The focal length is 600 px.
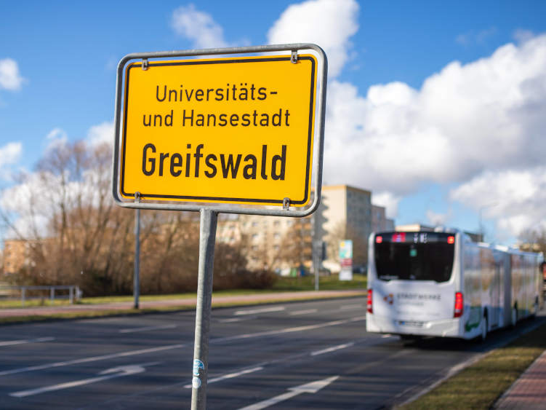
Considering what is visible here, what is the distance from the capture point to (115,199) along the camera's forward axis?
2.56 meters

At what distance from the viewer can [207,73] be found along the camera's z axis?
2.49 metres

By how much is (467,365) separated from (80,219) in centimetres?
3324

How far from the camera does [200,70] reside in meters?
2.50

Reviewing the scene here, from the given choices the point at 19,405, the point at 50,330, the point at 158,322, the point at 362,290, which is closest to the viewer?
the point at 19,405

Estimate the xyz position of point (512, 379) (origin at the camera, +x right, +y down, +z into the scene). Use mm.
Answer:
(3947, 2881, 10080)

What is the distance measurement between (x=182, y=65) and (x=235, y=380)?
8.78m

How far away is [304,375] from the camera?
445 inches

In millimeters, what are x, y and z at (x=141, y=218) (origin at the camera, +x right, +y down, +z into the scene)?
(-9347, 977, 42421)

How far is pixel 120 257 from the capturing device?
41.9m

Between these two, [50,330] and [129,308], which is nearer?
[50,330]

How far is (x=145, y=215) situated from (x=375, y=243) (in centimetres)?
2905

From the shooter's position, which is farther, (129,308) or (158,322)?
(129,308)

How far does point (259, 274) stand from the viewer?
52.5 m

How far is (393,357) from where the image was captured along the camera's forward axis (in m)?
14.1

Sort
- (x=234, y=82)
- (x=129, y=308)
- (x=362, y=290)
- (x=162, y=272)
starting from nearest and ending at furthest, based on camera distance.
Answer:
(x=234, y=82) < (x=129, y=308) < (x=162, y=272) < (x=362, y=290)

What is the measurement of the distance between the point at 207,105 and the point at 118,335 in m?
15.7

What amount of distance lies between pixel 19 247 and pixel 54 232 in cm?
245

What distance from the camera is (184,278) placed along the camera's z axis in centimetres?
4439

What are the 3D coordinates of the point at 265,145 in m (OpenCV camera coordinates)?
(-0.03, -0.23, 2.34)

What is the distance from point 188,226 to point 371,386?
115ft

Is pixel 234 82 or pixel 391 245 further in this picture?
pixel 391 245

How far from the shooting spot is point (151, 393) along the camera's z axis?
9.18 meters
